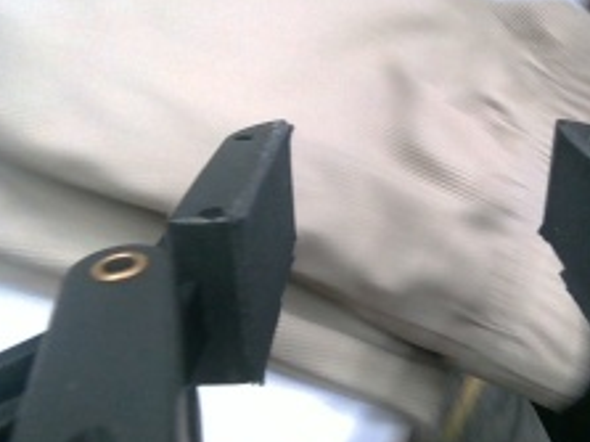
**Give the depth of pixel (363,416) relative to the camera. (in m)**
0.138 m

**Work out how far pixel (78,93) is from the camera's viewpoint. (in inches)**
7.3 in

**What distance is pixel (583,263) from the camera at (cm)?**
8.6 cm

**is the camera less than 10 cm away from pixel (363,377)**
no

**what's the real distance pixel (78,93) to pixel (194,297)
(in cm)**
13.0 cm

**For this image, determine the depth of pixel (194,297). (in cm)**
7.7 cm

